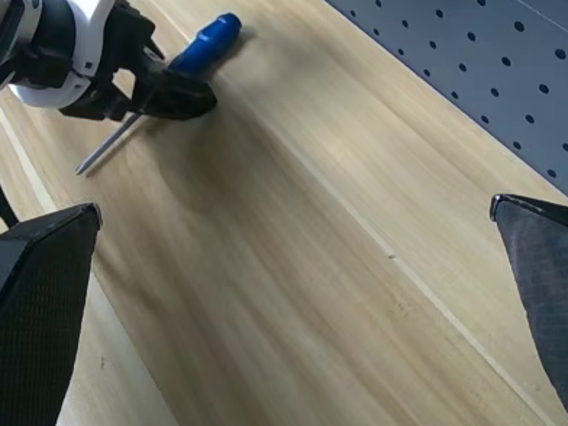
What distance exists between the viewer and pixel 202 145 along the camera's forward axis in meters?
0.366

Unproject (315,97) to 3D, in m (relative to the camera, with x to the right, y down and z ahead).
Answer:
(0.020, -0.076, 0.376)

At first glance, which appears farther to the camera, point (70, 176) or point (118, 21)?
point (70, 176)

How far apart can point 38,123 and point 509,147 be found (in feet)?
1.019

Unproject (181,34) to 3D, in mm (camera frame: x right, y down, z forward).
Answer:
(-77, -136, 421)

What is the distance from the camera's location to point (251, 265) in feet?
1.051

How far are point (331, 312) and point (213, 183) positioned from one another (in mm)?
108

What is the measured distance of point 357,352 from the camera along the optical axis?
11.50 inches

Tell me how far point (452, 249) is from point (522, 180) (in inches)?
2.39

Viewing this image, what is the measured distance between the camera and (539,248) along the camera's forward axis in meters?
0.092

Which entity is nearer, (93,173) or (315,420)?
(315,420)

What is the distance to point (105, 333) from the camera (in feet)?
1.010

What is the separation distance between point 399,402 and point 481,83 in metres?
0.179

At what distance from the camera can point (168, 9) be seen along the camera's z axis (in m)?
0.437

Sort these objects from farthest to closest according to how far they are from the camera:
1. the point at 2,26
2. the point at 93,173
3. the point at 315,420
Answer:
the point at 93,173 > the point at 315,420 > the point at 2,26

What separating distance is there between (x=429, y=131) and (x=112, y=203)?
0.659 ft

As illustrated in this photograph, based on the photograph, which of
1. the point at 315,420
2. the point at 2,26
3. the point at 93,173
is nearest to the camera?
the point at 2,26

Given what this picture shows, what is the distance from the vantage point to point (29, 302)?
0.074 meters

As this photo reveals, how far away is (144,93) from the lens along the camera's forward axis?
315 millimetres

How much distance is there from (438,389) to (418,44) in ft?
0.663

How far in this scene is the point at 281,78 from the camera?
1.272 ft

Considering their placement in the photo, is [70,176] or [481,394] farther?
[70,176]

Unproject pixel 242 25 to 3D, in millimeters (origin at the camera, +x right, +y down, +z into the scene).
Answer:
(-31, -140, 417)
